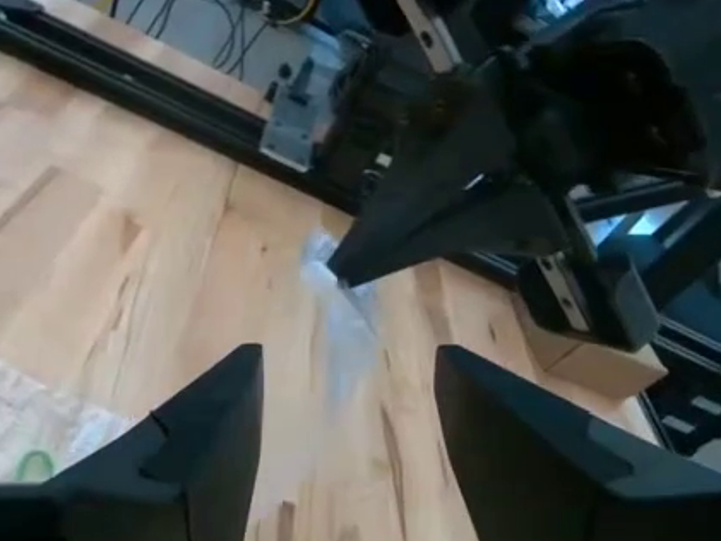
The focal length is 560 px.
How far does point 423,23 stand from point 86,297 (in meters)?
0.245

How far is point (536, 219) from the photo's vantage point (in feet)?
0.667

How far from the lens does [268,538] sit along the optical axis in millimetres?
275

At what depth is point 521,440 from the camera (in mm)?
75

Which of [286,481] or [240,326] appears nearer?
[286,481]

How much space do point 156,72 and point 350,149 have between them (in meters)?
0.207

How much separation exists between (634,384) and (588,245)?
1.288 ft

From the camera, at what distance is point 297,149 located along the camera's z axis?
0.552 metres

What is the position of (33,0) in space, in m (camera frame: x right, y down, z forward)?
(-0.318, -0.262, 0.505)

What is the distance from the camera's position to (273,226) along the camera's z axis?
476 mm

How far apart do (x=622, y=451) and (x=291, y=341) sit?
0.331m

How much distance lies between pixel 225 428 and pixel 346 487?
27.2 centimetres

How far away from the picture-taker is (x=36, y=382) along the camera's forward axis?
0.266 m

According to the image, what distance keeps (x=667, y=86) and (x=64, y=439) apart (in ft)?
0.915

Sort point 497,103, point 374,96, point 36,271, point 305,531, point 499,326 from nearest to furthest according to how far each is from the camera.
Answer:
point 497,103
point 305,531
point 36,271
point 374,96
point 499,326

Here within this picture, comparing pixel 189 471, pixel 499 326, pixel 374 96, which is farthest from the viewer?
pixel 499 326

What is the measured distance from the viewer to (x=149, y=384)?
0.301m

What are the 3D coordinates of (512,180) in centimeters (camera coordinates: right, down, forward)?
(5.3, -3.1, 20.1)

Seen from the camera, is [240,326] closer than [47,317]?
No

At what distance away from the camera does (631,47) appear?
0.169 metres

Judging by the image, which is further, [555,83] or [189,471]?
[555,83]

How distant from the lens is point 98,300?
1.058 ft

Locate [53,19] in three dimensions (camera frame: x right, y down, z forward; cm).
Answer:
(-29.6, -24.2, 50.4)
